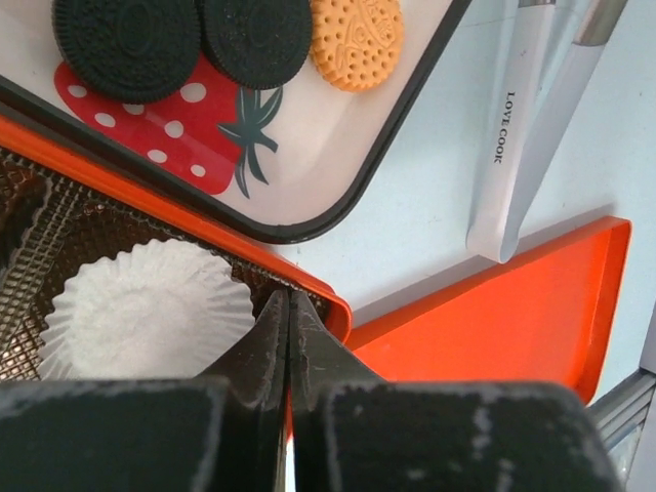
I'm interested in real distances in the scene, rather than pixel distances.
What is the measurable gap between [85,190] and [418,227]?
181 millimetres

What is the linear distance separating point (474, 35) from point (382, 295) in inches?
5.98

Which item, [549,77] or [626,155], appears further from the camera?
[626,155]

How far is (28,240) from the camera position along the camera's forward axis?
13.8 centimetres

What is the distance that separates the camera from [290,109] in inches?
7.51

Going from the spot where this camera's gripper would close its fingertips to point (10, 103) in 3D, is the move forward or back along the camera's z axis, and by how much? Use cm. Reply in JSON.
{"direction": "back", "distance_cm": 2.6}

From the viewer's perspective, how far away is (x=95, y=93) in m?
0.139

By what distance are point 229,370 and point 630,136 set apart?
16.48 inches

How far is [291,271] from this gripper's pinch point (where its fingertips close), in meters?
0.028

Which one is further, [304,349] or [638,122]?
[638,122]

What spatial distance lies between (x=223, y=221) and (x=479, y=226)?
0.177 m

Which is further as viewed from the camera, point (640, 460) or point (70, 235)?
point (640, 460)

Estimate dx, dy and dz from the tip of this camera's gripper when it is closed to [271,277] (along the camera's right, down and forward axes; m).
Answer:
(-0.010, -0.006, 0.029)

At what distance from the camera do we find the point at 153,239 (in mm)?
162

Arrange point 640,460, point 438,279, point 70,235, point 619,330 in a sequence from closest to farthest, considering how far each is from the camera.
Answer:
point 70,235, point 438,279, point 619,330, point 640,460

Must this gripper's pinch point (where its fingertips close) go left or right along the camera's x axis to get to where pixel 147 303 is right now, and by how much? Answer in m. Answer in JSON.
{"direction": "left", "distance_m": 0.060}

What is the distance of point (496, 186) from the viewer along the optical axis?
0.274 m

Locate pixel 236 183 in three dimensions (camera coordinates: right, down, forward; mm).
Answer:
(-39, -26, 183)

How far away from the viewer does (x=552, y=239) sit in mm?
358

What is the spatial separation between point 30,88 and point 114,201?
4.2 cm

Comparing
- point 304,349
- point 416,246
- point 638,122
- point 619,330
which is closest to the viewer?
point 304,349

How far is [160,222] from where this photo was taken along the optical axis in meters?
0.159

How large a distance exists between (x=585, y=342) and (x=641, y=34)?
0.277 m

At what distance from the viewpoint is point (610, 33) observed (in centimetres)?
31.0

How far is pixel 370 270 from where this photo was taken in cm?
25.0

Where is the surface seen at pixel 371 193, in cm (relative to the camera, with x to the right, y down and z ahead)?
(2.2, -2.8, 23.4)

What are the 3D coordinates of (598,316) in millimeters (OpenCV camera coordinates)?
(261, 68, 446)
